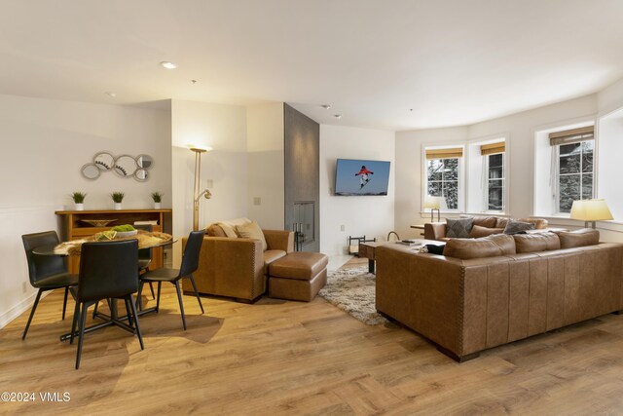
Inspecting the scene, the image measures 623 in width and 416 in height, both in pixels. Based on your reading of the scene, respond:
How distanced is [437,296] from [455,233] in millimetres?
3663

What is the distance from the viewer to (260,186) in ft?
15.7

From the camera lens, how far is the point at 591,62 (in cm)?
333

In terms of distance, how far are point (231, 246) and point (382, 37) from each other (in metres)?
2.58

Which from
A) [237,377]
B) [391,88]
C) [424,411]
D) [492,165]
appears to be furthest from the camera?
[492,165]

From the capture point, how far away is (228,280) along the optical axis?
3473 mm

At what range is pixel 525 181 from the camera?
17.4 feet

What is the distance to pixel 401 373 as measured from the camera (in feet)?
6.70

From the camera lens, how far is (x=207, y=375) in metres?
2.04

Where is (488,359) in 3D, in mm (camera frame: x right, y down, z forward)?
(1272, 1093, 2207)

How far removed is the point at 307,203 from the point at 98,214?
3262mm

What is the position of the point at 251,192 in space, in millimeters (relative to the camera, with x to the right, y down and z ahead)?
(-947, -246, 4848)

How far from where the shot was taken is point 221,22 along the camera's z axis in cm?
248

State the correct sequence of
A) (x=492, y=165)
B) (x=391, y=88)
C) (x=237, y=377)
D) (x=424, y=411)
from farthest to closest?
(x=492, y=165)
(x=391, y=88)
(x=237, y=377)
(x=424, y=411)

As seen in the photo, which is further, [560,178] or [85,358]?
[560,178]

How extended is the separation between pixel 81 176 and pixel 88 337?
2934 mm

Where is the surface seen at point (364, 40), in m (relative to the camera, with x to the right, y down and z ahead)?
(0.48, -1.52, 2.78)

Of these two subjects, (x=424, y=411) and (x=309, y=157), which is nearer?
(x=424, y=411)

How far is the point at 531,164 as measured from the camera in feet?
17.1

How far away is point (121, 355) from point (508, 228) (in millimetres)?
5081

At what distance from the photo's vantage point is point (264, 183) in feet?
15.6

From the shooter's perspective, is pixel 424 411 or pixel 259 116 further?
pixel 259 116

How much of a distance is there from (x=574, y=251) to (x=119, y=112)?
589cm
